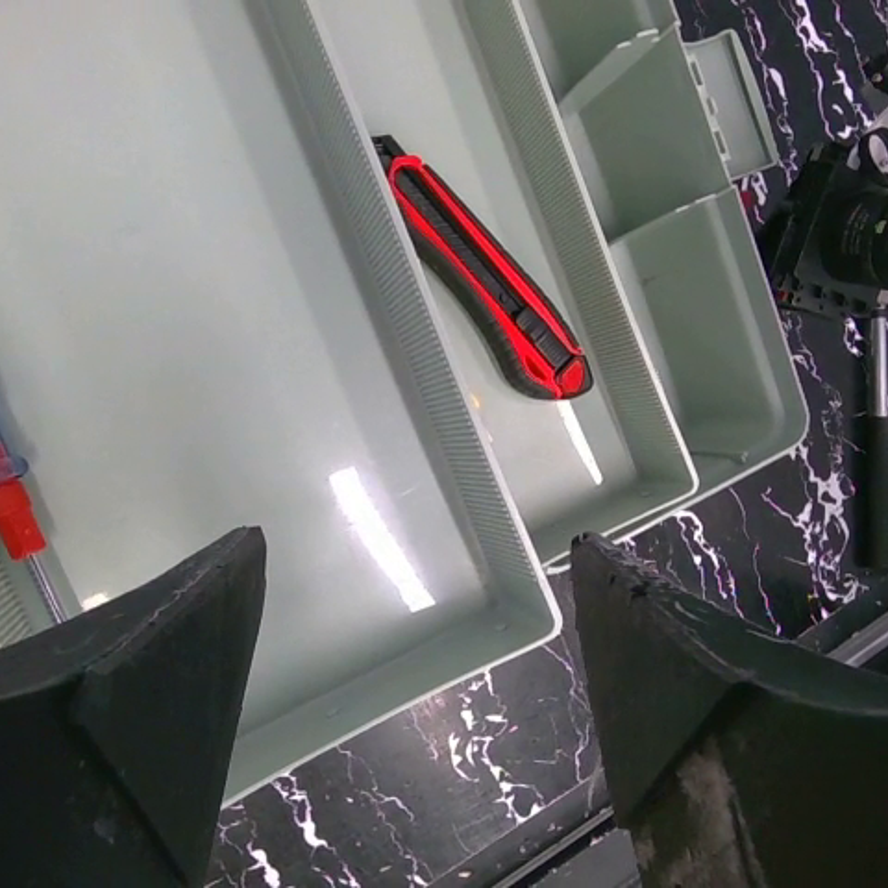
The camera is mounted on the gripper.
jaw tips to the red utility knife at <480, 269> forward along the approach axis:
0.21 metres
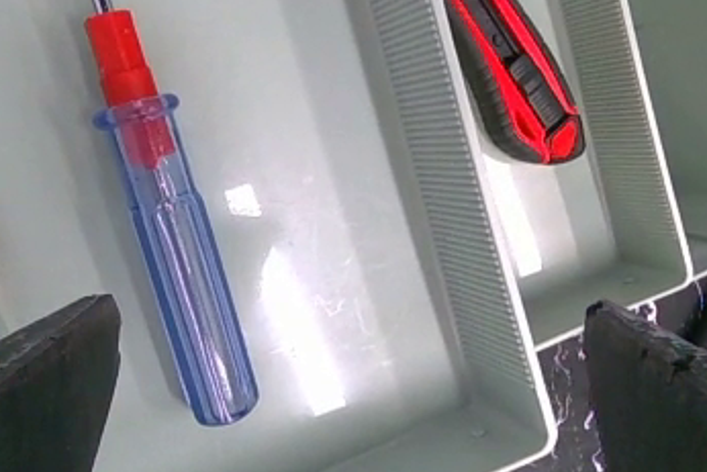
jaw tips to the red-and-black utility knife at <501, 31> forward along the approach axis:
0.19 metres
